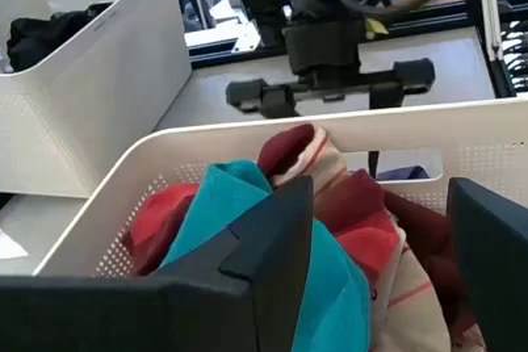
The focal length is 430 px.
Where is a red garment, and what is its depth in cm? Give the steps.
Location: (155, 226)
Endpoints: (133, 266), (180, 184)
Apparent size = sqrt((180 - 133)**2 + (266 - 184)**2) = 95 px
Physical size ~ 5.1 cm
Depth = focal length * physical size / apparent size = 430 * 5.1 / 95 = 23.1 cm
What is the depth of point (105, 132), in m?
0.57
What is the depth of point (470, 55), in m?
0.64
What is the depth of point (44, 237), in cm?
55.3
